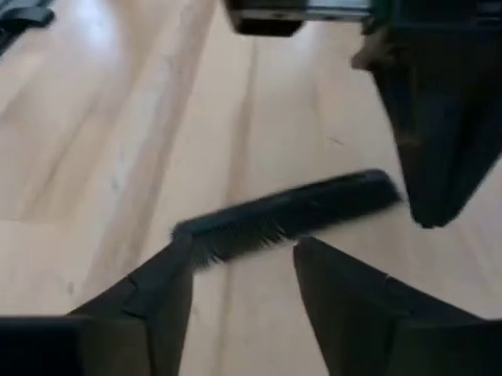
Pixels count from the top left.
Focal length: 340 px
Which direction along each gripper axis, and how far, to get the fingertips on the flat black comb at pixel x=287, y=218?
It's 3.0 centimeters right, 2.2 centimeters down and 6.9 centimeters forward in the gripper's frame.
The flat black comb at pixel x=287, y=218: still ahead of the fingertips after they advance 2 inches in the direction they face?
yes
